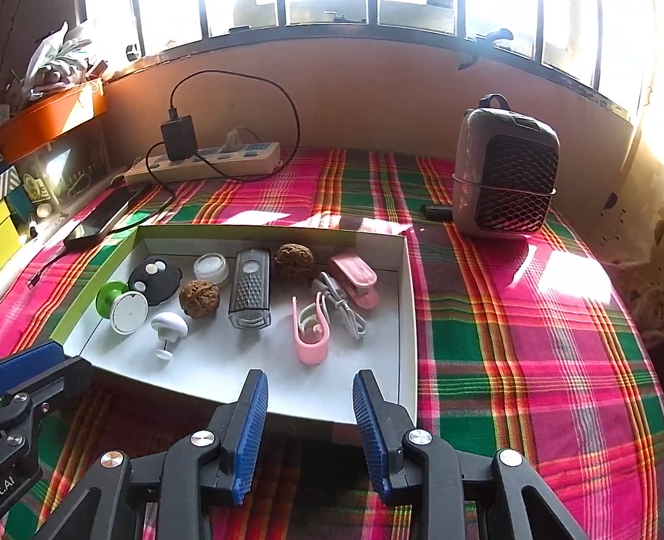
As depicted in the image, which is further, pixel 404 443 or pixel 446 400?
pixel 446 400

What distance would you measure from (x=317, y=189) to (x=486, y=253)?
20.9cm

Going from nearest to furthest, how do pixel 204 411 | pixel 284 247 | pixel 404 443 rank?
pixel 404 443, pixel 204 411, pixel 284 247

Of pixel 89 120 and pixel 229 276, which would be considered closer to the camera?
pixel 229 276

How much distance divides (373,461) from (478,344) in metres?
0.152

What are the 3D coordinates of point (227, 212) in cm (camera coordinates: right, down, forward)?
(-11.3, -6.4, 32.0)

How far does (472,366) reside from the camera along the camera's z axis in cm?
18.4

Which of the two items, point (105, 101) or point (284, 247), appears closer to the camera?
point (284, 247)

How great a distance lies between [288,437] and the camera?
14.3 centimetres

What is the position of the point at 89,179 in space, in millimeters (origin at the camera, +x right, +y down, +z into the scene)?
(-471, -195, 453)

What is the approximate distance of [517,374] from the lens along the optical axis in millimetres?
174

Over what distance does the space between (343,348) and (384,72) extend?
1.387 ft

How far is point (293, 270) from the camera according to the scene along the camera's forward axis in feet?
0.731

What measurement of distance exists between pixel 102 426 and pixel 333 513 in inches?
6.00

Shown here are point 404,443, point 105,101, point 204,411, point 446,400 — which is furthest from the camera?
point 105,101

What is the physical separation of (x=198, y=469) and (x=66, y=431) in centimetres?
17.3

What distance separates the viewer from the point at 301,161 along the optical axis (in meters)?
0.447

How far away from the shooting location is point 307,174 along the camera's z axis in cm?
40.8

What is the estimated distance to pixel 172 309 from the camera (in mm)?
214

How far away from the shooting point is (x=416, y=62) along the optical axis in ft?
1.264

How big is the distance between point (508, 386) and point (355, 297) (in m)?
0.123

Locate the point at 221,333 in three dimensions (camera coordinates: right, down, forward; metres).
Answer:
(-0.075, 0.043, 0.199)

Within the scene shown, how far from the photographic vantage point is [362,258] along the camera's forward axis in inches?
9.59
